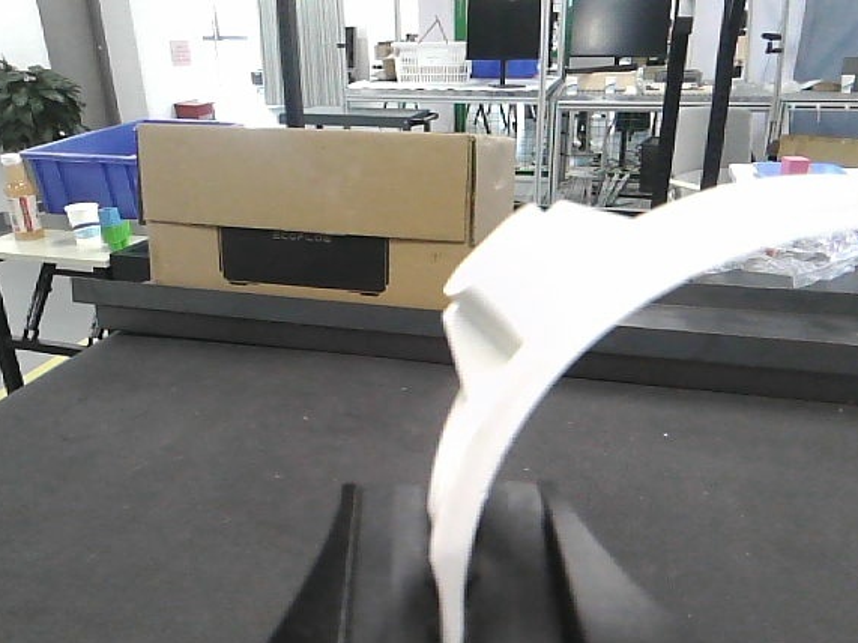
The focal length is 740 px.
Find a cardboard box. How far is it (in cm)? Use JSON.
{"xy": [349, 217], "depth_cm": 93.8}
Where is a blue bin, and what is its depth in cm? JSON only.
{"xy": [89, 166], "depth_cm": 163.9}
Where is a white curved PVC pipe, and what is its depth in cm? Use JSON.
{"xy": [556, 277], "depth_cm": 9.7}
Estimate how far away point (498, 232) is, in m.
0.11
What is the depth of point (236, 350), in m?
1.01
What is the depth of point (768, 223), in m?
0.09
